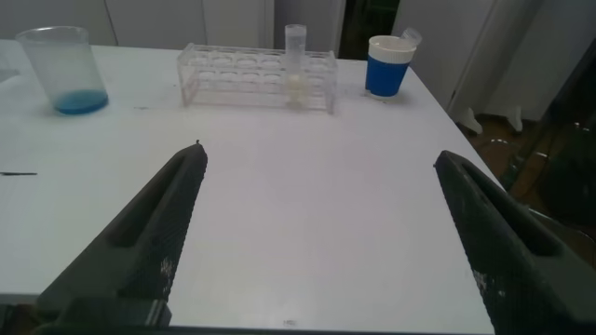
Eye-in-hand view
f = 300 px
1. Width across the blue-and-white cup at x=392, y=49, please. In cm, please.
approx. 6.6 cm
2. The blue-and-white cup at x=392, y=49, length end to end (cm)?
approx. 10.1 cm
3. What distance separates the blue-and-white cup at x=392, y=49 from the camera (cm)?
approx. 51.4 cm
